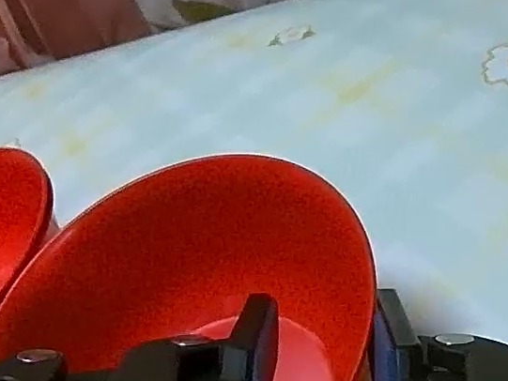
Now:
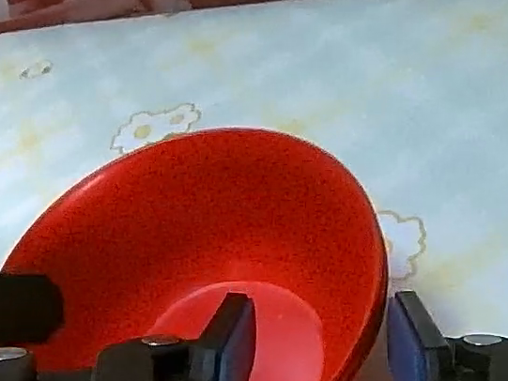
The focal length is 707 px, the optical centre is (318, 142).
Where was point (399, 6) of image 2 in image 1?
[182, 38]
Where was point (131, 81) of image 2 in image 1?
out of view
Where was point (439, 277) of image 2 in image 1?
hidden
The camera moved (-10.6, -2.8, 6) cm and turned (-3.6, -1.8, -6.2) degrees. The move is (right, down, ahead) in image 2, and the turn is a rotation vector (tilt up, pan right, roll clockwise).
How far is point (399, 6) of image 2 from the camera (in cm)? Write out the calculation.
Match in image 1: (182, 38)
Lens distortion: small
Corrected for the turn = (182, 38) rotated by (3.6, 1.8, 6.2) degrees = (218, -20)
Disparity in x = 218 - 399 = -181 px
Pixels from centre = 218 - 318 = -100 px
Depth = (focal length · move right - pixels from centre · move ahead) / disparity = (707 · (-10.6) - (-100) · 6) / (-181) = (-7494.2 - (-600)) / (-181) = -6894.2 / (-181) = 38.1 cm
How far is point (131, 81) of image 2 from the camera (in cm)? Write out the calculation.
Match in image 1: out of view, so can't triangulate
Estimated depth ≈ 38.3 cm
